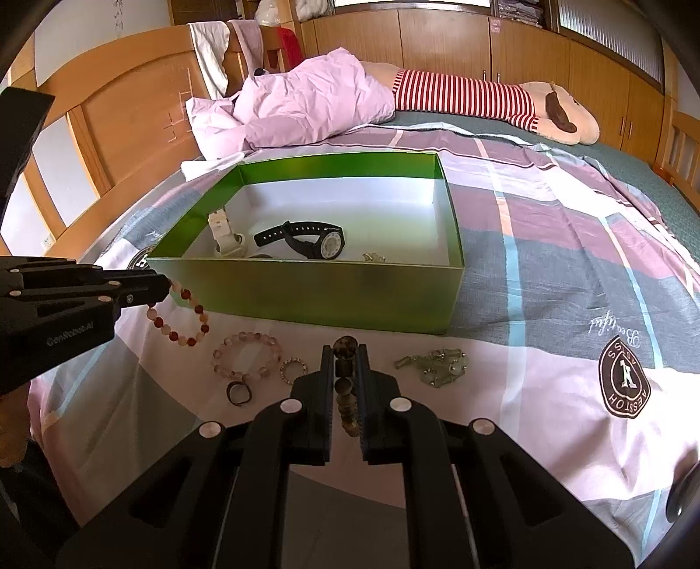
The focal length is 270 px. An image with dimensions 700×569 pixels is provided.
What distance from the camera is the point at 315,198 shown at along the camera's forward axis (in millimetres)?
354

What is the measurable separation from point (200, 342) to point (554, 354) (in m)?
0.306

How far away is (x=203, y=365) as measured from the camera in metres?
0.202

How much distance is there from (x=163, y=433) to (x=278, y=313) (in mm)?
147

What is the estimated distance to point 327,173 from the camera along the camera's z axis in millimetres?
323

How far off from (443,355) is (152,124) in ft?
2.432

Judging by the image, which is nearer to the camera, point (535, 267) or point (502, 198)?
point (535, 267)

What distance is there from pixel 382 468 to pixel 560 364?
6.25 inches

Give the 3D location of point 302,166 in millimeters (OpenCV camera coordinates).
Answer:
(-55, -154, 321)

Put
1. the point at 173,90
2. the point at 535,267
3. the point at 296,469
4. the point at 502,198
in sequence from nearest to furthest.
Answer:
the point at 296,469 → the point at 535,267 → the point at 502,198 → the point at 173,90

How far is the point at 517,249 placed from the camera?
251 millimetres

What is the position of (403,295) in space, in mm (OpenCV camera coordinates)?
(37, 6, 173)

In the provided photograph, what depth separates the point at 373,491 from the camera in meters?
0.127

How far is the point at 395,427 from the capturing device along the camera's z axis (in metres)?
0.070

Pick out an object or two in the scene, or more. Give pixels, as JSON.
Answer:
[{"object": "red-and-pink bead bracelet", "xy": [182, 313]}]

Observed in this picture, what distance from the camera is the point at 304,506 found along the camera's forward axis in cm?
12.3

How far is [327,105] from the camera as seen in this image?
547mm

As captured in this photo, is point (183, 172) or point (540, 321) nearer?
point (540, 321)
